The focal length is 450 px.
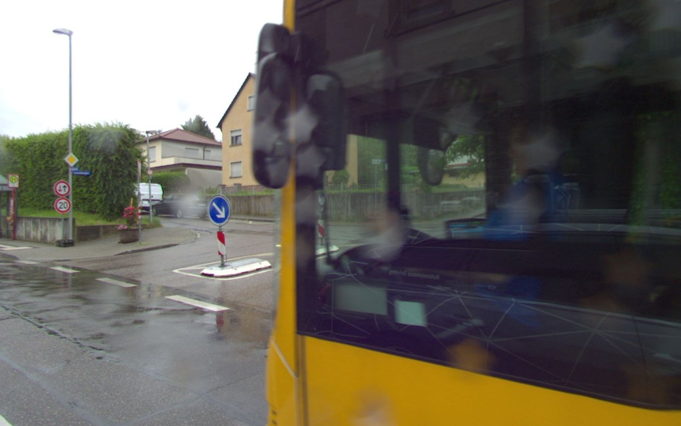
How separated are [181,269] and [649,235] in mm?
10111

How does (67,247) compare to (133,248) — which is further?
(67,247)

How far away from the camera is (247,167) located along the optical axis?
37.7m

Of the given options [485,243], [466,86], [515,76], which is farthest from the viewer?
[485,243]

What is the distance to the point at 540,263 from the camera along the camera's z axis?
9320mm

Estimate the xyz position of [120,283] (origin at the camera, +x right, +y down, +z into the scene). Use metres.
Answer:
(-9.47, 2.94, 18.89)

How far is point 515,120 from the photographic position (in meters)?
5.90

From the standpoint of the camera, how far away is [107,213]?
61.3 feet

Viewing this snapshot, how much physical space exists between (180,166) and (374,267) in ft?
120

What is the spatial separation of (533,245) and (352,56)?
11.9 m

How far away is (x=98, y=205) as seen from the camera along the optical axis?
18.8 metres

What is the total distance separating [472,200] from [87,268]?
69.6 feet

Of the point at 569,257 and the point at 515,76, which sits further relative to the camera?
the point at 569,257

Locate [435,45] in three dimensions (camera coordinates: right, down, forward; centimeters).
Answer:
(33, -58, 163)

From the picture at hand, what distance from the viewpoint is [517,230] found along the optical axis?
16550mm

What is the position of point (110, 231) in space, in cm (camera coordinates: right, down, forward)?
(-959, 76, 1821)

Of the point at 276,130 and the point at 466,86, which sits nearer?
the point at 466,86

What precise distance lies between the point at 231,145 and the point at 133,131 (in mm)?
19689

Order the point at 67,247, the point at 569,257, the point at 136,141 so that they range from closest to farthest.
the point at 569,257, the point at 67,247, the point at 136,141

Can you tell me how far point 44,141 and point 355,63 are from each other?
84.4 ft

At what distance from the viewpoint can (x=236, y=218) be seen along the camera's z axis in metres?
9.74

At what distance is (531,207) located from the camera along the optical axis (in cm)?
2599

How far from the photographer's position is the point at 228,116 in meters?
39.3
